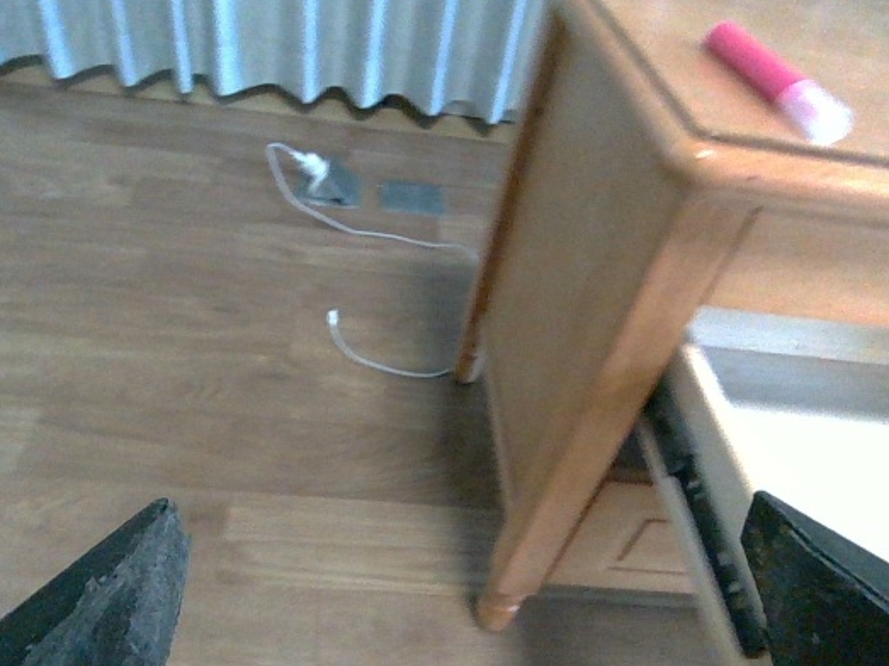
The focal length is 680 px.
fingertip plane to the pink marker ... 25.4 centimetres.
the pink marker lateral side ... Right.
